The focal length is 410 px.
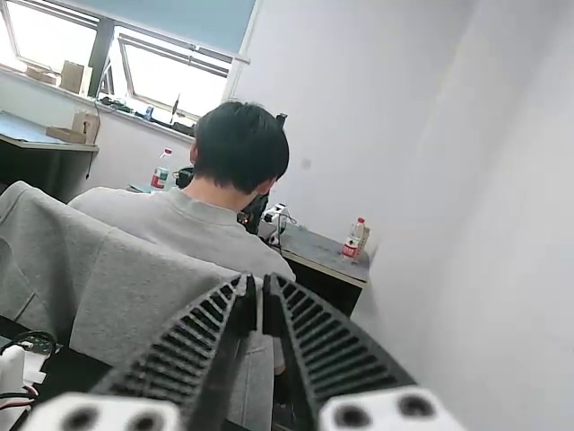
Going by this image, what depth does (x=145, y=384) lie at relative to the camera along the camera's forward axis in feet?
0.29

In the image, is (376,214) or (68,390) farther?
(376,214)

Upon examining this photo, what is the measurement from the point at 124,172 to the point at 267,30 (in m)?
1.28

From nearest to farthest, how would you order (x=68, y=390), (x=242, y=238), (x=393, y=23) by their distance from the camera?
(x=68, y=390)
(x=242, y=238)
(x=393, y=23)

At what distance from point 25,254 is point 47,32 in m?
2.62

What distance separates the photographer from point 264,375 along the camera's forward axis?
686 millimetres

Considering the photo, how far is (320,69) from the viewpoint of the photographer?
93.47 inches

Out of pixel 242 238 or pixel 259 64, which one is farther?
pixel 259 64

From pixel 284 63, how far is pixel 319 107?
331mm

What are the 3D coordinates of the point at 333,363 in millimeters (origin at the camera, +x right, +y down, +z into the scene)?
(12, 34, 92)

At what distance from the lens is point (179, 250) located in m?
0.70

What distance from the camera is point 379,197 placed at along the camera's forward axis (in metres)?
2.40

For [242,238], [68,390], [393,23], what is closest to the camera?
[68,390]

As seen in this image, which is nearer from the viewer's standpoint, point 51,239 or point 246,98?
point 51,239

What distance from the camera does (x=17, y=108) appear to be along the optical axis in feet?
8.77

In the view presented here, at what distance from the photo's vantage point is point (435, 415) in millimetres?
74

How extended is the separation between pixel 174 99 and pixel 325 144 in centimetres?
103.2

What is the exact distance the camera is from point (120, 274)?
62.9cm

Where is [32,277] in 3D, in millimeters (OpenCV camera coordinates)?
(-394, 104, 646)

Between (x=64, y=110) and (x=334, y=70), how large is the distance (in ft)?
5.67

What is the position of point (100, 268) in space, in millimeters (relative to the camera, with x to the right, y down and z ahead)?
(-281, 89, 631)

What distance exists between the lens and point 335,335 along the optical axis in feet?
0.33

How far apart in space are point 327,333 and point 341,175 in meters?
2.37
